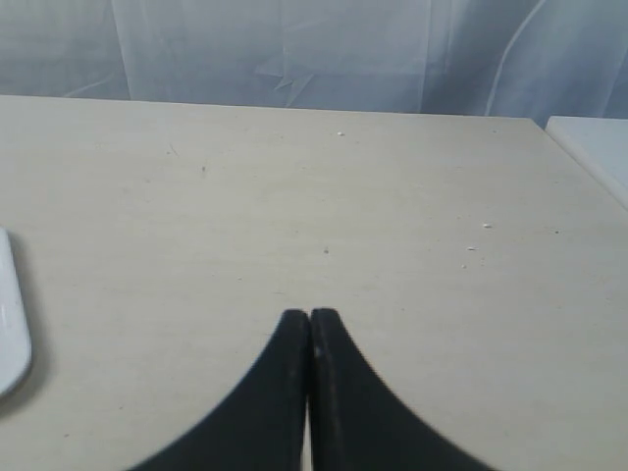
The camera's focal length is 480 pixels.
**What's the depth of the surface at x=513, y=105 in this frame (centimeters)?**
75.2 centimeters.

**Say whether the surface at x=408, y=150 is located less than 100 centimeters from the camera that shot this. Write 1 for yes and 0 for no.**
1

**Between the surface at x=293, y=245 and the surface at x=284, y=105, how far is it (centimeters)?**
40.1 centimeters.

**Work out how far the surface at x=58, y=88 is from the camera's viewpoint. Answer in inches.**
29.7 inches.

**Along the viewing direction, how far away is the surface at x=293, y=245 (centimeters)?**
41.6 centimeters.

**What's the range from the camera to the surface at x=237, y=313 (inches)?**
13.7 inches.

